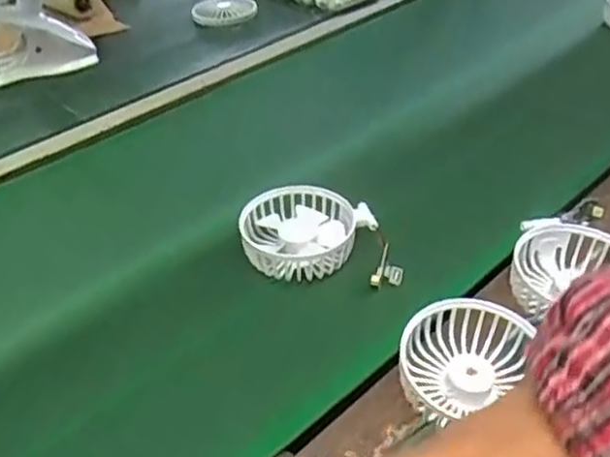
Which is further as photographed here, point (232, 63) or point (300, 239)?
point (232, 63)

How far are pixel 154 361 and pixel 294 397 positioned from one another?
9.7 cm

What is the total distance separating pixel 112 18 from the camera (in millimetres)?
936

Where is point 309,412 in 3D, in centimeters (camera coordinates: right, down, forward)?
(0.3, 12.6, 47.6)

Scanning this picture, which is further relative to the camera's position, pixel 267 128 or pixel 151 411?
pixel 267 128

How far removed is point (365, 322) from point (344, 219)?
0.089m

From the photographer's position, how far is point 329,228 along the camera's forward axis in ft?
1.783

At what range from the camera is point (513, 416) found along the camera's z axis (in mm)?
264

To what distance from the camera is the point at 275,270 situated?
521 mm

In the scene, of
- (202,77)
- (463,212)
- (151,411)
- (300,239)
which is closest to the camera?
(151,411)

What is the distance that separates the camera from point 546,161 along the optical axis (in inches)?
29.20

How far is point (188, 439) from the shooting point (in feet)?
1.529

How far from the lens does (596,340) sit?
24.7cm

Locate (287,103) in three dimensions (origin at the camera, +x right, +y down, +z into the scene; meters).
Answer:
(-0.019, -0.139, 0.769)

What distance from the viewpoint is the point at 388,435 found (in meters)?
0.410

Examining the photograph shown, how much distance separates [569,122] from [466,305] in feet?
1.303

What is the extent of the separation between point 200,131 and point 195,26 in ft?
0.800

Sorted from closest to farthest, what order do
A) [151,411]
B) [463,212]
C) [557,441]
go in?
[557,441]
[151,411]
[463,212]

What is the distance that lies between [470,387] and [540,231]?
15.0cm

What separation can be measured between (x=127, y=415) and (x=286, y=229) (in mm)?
181

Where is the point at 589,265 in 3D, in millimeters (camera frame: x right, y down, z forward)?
(206, 27, 505)

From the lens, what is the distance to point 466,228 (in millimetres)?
701
